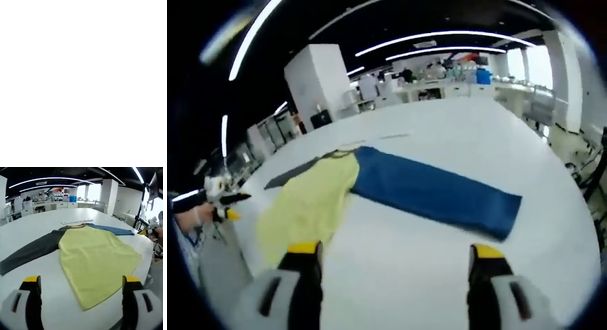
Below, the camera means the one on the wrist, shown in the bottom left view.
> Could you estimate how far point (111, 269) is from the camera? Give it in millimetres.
229 millimetres
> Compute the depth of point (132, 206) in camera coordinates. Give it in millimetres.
3112 millimetres
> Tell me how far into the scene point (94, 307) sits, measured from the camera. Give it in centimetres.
13.4 centimetres
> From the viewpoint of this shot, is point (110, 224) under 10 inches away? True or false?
False
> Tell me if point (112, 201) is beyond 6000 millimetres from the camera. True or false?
False
